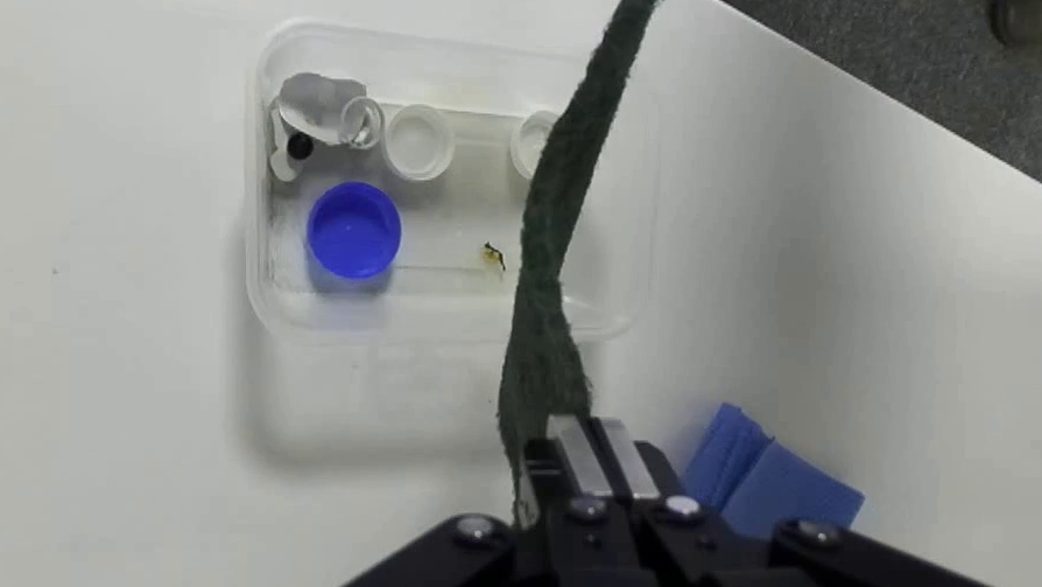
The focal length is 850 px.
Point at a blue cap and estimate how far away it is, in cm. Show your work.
Location: (352, 218)
Opposite edges: (354, 182), (354, 279)
Size in pixels = 279 - 182 = 97 px
Physical size ≈ 4.0 cm
Depth = focal length · physical size / size in pixels = 850 · 4.0 / 97 = 35.1 cm
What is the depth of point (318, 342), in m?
0.361
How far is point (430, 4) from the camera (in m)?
0.355
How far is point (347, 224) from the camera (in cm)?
35.1
